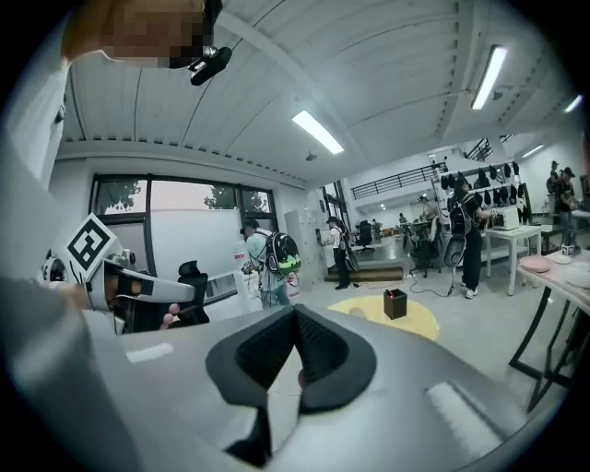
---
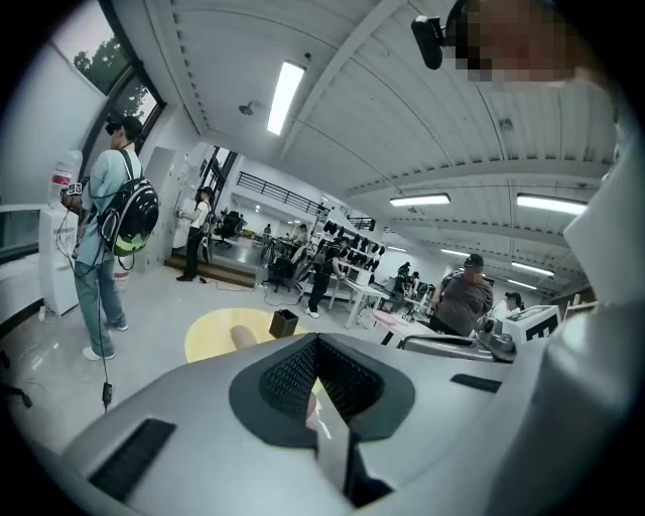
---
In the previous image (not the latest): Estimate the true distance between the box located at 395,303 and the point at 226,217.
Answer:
9.3 ft.
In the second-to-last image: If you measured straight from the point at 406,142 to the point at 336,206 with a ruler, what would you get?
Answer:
11.8 ft.
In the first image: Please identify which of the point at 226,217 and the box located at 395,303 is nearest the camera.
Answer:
The box located at 395,303.
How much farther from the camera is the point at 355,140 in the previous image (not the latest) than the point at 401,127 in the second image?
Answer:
2.3 ft.
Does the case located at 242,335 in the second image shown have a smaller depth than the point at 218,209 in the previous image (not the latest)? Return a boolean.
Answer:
True
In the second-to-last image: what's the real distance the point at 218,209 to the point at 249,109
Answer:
5.9 ft.
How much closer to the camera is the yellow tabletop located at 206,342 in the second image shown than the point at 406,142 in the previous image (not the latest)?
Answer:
6.1 ft.
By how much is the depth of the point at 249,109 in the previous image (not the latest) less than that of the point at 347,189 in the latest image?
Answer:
8.2 ft.
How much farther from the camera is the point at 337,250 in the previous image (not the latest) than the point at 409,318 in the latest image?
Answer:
4.6 ft.
